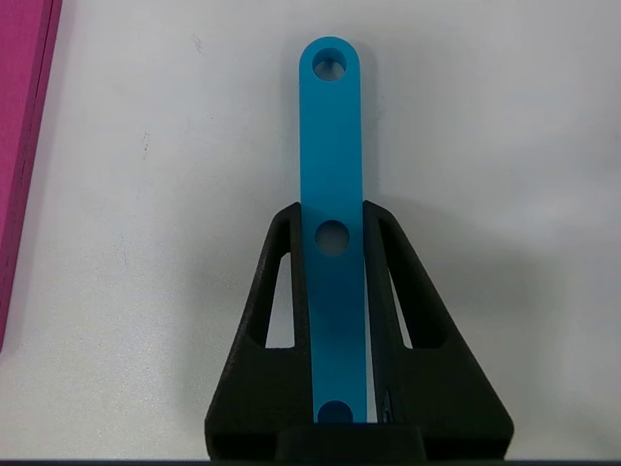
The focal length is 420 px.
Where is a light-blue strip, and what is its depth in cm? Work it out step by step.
Location: (330, 143)
Opposite edges: (327, 37), (337, 400)
Span in the image = sqrt((337 - 327)^2 + (400 - 37)^2) = 363 px
Real span ≈ 10.1 cm
Distance from the camera = focal length * real span / span in the image = 420 * 10.1 / 363 = 11.7 cm
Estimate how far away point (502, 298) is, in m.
0.12
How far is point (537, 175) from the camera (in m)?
0.12
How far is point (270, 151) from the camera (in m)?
0.12
